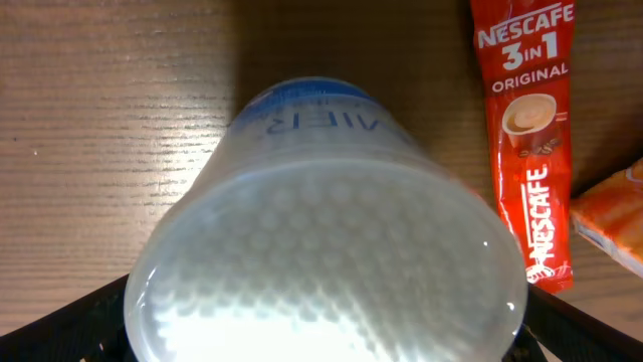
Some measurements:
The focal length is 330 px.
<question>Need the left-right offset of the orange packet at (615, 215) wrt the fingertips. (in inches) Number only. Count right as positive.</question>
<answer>5</answer>
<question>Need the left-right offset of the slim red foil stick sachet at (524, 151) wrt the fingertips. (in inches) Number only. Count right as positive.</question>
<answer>3</answer>
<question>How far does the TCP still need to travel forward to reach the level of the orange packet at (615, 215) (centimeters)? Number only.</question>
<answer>4</answer>
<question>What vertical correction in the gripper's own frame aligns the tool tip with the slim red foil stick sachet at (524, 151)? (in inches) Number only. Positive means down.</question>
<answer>-1</answer>
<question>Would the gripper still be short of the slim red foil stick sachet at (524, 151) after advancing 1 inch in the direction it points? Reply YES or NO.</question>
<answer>YES</answer>
